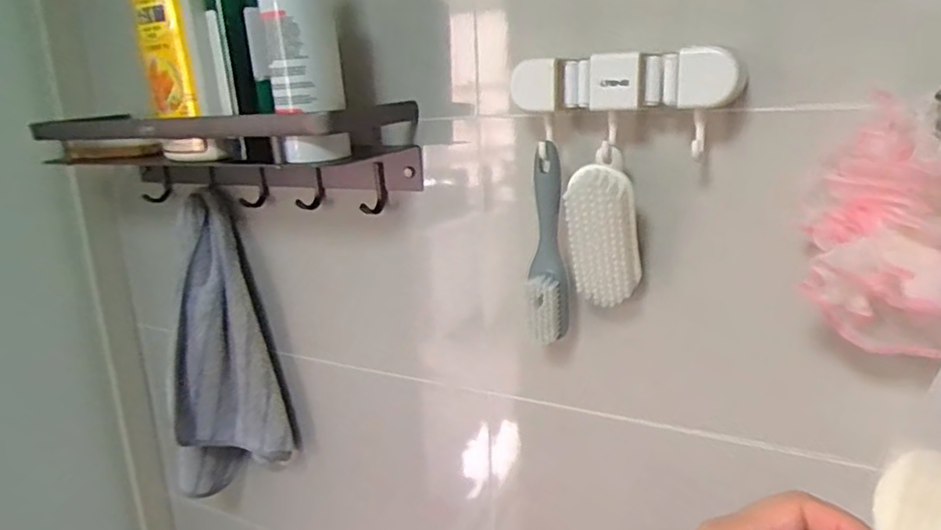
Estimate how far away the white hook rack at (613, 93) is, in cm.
51.5
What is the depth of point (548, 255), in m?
0.558
